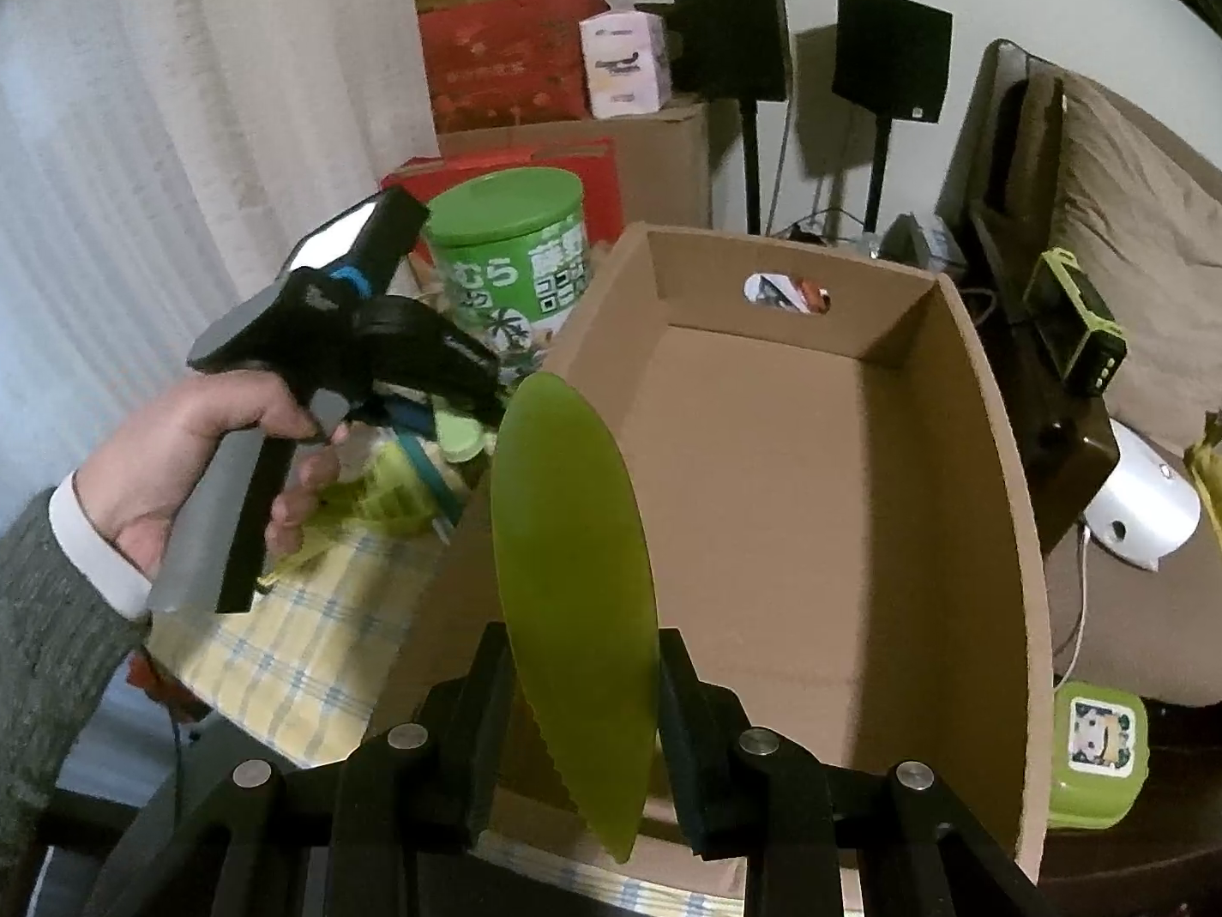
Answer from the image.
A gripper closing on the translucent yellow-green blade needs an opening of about 3.2 cm.
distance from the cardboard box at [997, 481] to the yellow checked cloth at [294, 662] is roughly 38.2 cm
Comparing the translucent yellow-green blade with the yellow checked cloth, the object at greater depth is the yellow checked cloth.
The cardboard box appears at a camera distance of 18.7 cm.
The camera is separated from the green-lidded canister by 27.0 cm.
